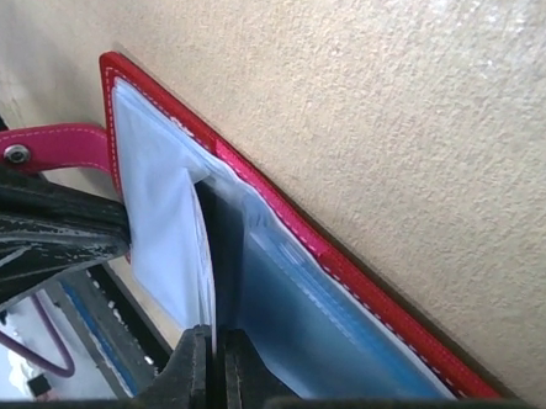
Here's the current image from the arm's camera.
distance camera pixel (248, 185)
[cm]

13.6 cm from the camera.

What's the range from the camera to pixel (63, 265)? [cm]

Somewhere near 20.9 cm.

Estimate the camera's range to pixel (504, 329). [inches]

Estimated at 3.8 in.

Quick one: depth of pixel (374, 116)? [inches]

Estimated at 3.9 in.

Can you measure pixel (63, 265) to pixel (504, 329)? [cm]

It comes to 16.8 cm.

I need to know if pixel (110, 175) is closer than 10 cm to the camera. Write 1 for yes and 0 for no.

0

